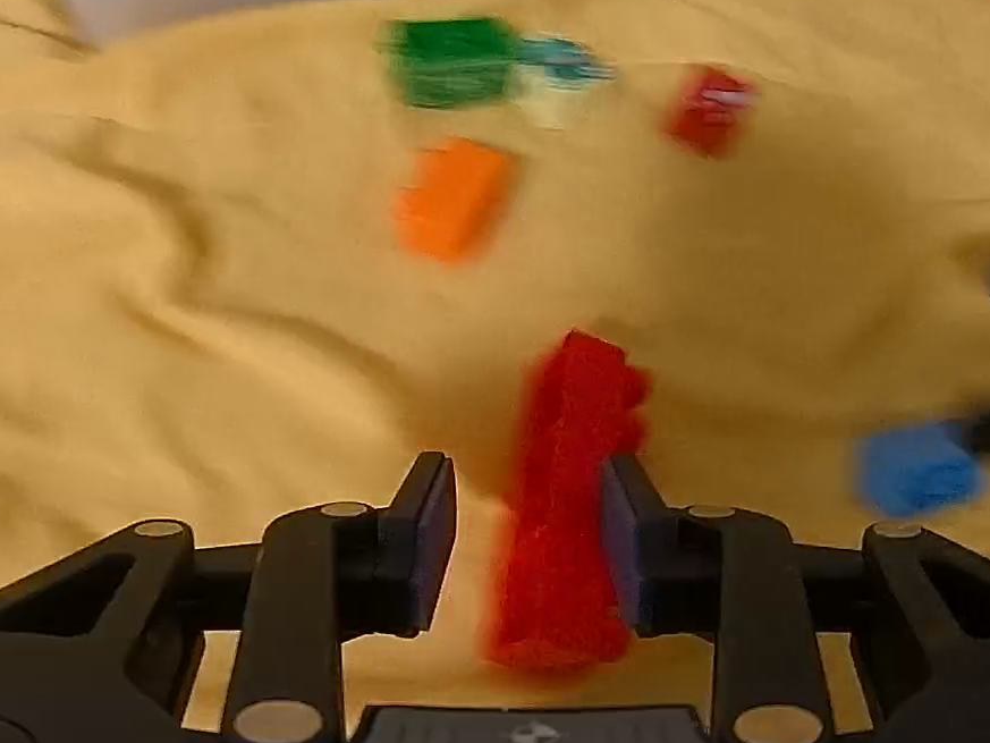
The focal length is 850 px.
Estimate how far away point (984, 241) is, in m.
0.251
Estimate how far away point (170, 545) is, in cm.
8.8
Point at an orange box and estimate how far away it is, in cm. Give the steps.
Position in the image: (454, 200)
Opposite edges: (424, 254), (478, 143)
Span in the image = √((478 − 424)² + (254 − 143)²) = 123 px
True span ≈ 3.4 cm
Depth = focal length × true span / span in the image = 850 × 3.4 / 123 = 23.5 cm
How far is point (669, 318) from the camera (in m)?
0.219
